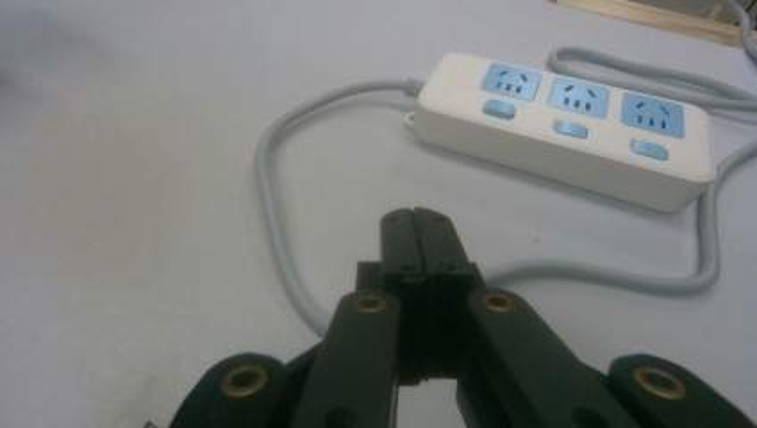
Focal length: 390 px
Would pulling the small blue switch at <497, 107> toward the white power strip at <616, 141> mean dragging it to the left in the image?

No

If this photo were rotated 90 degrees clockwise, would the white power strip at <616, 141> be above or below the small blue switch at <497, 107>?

Below

